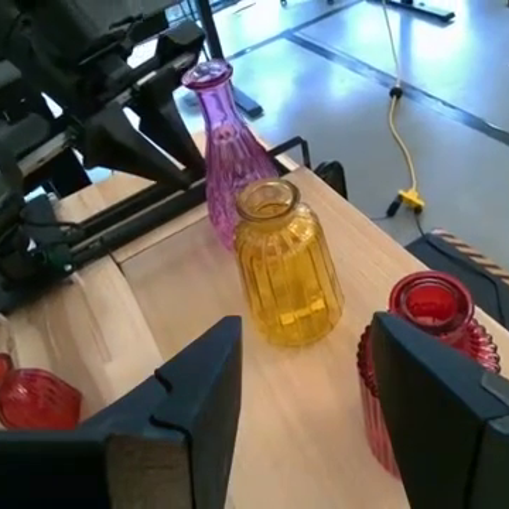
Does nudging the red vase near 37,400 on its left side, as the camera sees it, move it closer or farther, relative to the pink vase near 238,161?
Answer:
closer
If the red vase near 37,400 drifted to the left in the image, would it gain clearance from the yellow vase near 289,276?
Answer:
yes
